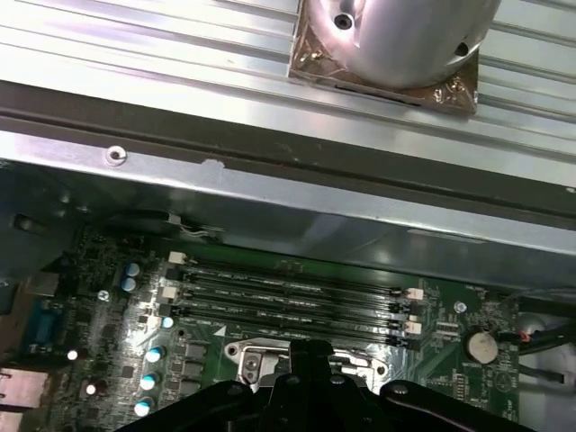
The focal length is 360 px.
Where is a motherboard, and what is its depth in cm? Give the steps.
Position in the image: (148, 321)
Edge pixels: (26, 331), (512, 322)
Span in the image = sqrt((512 - 26)**2 + (331 - 322)**2) = 486 px
True span ~ 30.3 cm
Depth = focal length * true span / span in the image = 360 * 30.3 / 486 = 22.4 cm
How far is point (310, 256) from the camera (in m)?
0.224
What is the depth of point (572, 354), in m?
0.259
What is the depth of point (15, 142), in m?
0.082
